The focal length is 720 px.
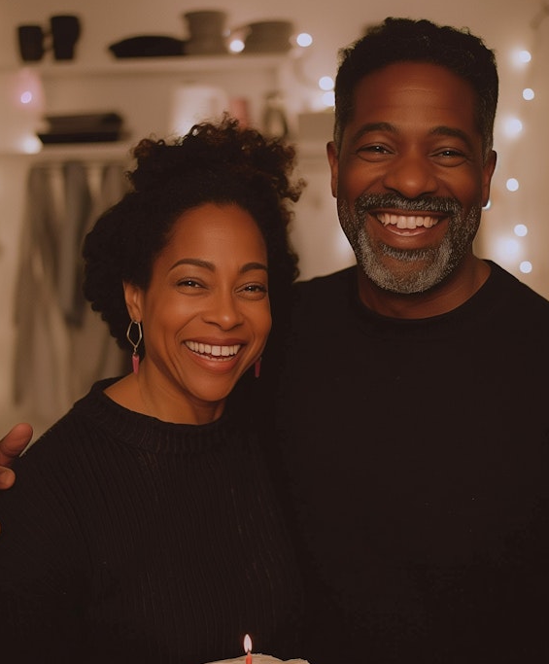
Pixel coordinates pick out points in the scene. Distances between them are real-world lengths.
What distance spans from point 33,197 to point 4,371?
1046 millimetres

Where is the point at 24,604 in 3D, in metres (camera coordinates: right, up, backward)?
(-0.42, -0.46, -1.22)

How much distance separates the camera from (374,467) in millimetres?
1539

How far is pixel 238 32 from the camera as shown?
3.75 metres

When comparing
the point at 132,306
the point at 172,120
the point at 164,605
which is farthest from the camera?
the point at 172,120

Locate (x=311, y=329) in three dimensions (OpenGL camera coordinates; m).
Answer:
(0.09, 0.01, -1.74)

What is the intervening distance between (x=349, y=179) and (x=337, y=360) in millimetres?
407

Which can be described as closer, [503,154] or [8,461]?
[8,461]

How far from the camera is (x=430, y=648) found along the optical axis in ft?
4.90

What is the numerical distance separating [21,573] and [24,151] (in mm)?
3267

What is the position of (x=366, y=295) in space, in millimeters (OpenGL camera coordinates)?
(216, 87, -1689)

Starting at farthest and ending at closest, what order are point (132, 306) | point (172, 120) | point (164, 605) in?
point (172, 120), point (132, 306), point (164, 605)

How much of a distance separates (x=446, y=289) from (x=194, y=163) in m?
0.62

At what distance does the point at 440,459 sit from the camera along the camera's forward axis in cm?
151

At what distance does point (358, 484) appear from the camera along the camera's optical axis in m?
1.55

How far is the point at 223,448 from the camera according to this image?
5.00 feet

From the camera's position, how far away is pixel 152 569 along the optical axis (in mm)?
1314

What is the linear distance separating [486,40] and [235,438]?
297cm

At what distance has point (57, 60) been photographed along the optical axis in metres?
3.74

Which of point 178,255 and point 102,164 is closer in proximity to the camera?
point 178,255

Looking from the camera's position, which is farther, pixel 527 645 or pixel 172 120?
pixel 172 120

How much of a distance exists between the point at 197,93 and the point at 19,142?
45.6 inches

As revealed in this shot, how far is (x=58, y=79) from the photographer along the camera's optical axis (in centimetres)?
388
